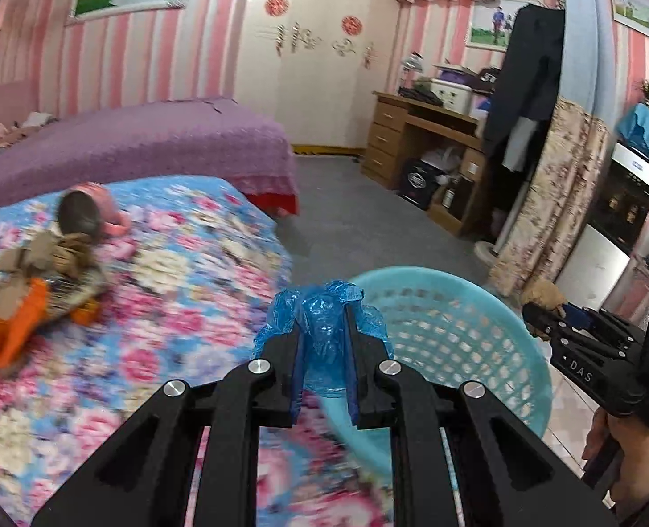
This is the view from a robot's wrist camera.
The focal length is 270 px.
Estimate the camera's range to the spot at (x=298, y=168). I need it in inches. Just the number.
85.5

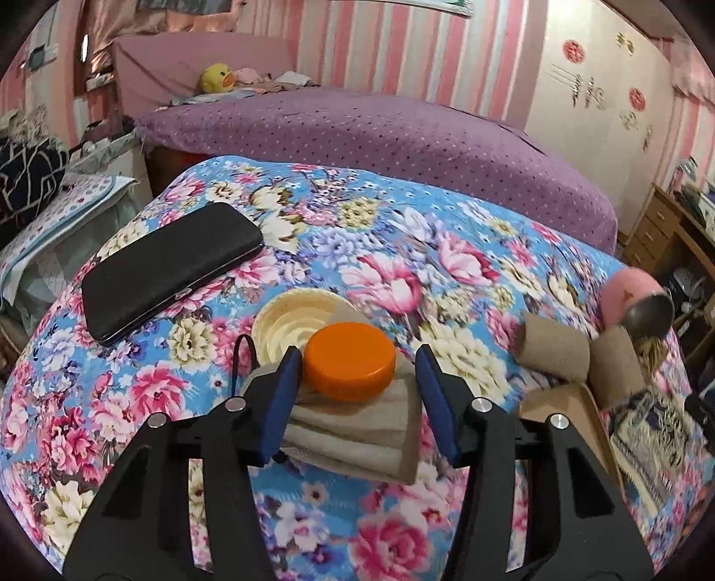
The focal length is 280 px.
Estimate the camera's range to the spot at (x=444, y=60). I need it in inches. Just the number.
72.5

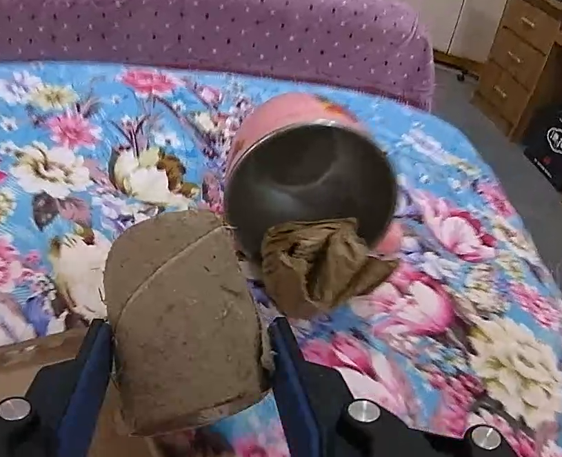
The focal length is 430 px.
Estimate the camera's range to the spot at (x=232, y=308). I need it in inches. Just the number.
4.5

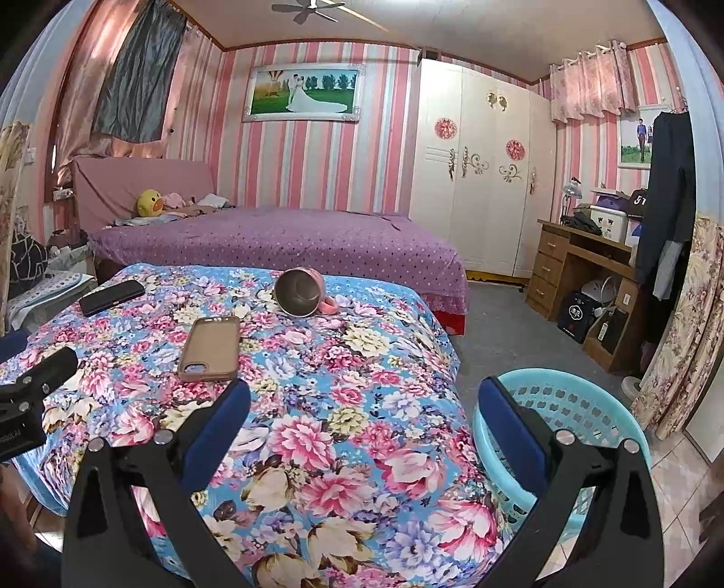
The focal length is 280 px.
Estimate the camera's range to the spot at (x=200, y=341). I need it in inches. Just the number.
13.3

